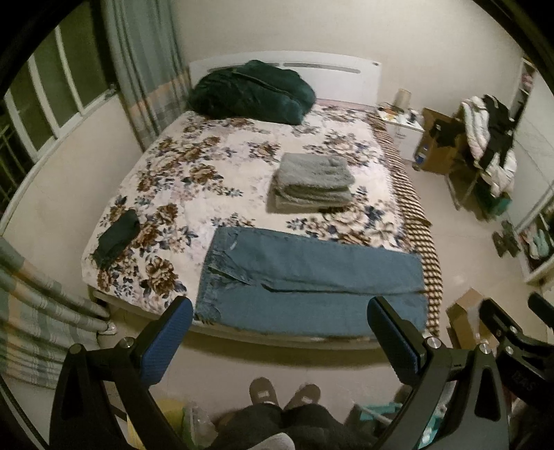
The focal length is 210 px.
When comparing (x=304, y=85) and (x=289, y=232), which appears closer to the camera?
(x=289, y=232)

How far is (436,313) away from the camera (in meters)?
0.675

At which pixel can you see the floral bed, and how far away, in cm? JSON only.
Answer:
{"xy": [215, 166], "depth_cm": 121.0}

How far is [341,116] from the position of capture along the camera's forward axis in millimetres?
1657

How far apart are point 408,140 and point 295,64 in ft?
4.436

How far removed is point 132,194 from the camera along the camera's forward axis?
112.4 cm

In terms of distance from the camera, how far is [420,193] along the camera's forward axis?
70.73 inches

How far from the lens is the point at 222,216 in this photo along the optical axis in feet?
3.251

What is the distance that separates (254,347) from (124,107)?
2.202m

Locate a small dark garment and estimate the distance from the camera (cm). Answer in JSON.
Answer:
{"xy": [118, 239], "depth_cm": 87.5}

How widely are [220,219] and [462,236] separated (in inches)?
82.77

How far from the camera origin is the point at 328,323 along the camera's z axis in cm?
71.2

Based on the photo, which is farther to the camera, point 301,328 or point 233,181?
point 233,181

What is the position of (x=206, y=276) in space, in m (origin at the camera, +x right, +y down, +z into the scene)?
(-0.296, 0.162, 0.816)

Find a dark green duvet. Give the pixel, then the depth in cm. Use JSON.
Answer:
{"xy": [253, 92], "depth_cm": 143.8}

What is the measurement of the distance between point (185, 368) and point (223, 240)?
880 mm

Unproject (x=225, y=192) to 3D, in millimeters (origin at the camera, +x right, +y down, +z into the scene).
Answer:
(-284, -225, 1080)

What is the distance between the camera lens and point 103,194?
1.382 m

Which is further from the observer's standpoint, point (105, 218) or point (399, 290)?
point (105, 218)

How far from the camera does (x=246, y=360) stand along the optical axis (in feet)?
3.627
